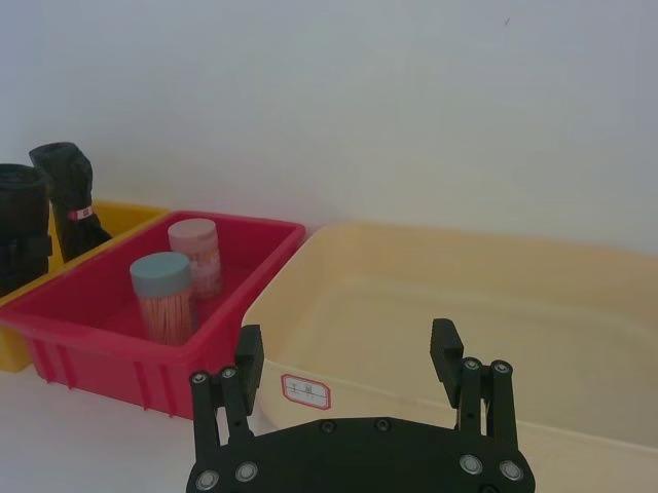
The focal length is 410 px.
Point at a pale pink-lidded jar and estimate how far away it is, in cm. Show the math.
Position in the image: (192, 236)
Opposite edges: (190, 219), (203, 298)
Size in pixels = sqrt((203 - 190)**2 + (298 - 219)**2) = 80 px
Physical size ~ 8.7 cm
Distance = focal length * physical size / size in pixels = 410 * 8.7 / 80 = 44.6 cm
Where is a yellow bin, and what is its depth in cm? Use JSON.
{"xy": [121, 220], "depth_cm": 52.6}
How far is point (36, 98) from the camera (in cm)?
51.3
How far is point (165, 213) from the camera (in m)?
0.509
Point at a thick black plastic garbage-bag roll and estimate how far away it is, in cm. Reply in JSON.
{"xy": [63, 161], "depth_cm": 41.5}
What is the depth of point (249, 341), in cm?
16.3
